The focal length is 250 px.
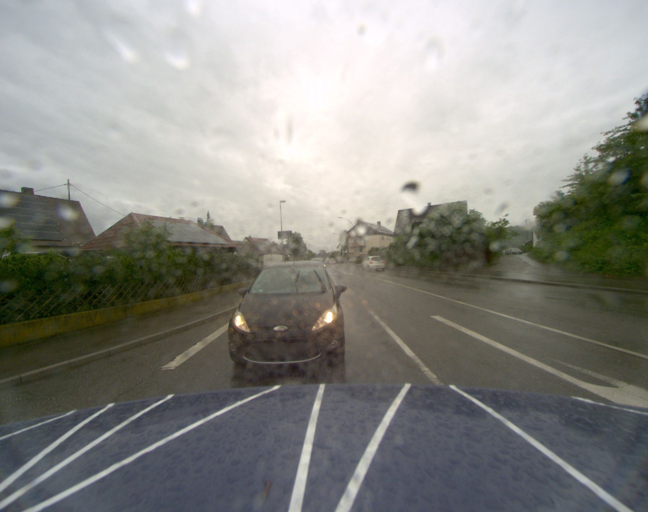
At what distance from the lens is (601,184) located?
13.8m

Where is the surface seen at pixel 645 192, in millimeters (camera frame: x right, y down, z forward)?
(15485, -3063, 12257)

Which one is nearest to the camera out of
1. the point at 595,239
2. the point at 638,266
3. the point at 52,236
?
the point at 638,266

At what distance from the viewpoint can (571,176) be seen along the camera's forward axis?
1804 centimetres

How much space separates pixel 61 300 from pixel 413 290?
11.4 metres

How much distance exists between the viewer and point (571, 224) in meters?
22.1

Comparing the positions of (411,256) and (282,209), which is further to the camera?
(282,209)

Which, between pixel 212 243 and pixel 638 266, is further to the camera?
pixel 212 243

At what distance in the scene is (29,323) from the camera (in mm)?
5041

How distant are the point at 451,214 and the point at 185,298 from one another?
19.9 m

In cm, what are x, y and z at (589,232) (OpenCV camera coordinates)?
(1636, -145, 1566)

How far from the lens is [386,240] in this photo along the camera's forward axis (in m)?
71.2

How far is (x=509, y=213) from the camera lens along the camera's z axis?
3874 cm

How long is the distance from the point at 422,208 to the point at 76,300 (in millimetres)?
41973

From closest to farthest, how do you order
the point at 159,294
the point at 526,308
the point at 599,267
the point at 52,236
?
1. the point at 526,308
2. the point at 159,294
3. the point at 599,267
4. the point at 52,236

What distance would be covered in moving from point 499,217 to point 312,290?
43.8 m

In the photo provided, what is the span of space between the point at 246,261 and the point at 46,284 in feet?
31.0

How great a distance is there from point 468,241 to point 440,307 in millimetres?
14646

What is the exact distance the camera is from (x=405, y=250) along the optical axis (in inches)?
1093

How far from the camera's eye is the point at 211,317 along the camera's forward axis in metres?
7.12

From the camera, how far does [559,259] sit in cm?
1553

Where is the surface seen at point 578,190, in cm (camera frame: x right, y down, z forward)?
(1699, -439, 1697)
